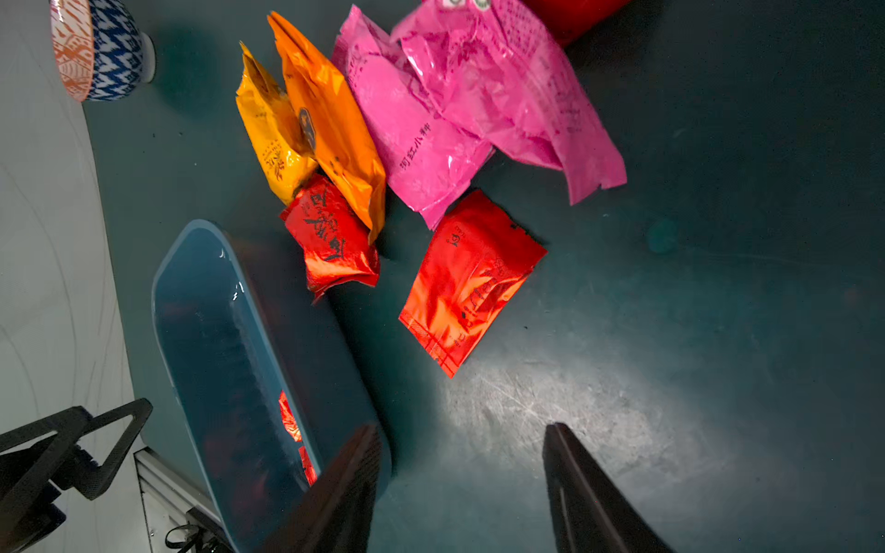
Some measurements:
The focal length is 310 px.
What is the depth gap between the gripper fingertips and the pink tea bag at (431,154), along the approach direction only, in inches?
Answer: 5 in.
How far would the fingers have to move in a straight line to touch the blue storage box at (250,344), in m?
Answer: 0.31 m.
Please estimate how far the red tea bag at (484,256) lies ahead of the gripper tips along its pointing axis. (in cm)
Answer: 9 cm.
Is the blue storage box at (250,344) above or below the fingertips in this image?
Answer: Above.
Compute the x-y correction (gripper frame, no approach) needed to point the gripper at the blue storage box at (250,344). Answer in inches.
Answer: Left by 8 in, down by 5 in.
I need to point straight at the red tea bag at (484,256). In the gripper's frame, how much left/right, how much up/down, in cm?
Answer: Right by 2 cm, up by 2 cm.
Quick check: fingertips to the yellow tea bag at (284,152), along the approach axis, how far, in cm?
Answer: 16 cm.
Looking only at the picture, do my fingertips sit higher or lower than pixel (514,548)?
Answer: Higher.
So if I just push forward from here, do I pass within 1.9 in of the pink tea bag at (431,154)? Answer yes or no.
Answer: No.
